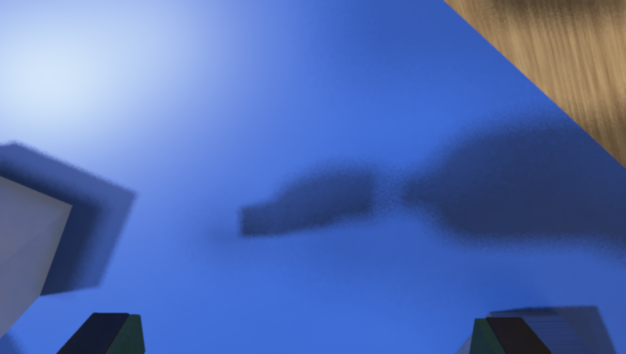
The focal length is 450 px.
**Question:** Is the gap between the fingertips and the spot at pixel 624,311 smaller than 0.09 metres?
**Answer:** no

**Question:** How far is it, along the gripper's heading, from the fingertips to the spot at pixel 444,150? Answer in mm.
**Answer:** roughly 45 millimetres

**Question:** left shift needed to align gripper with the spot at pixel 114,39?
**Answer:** yes

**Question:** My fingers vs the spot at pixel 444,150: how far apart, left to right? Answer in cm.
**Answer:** right 3.8 centimetres

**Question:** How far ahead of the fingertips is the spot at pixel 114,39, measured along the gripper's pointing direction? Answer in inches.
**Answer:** roughly 1.7 inches

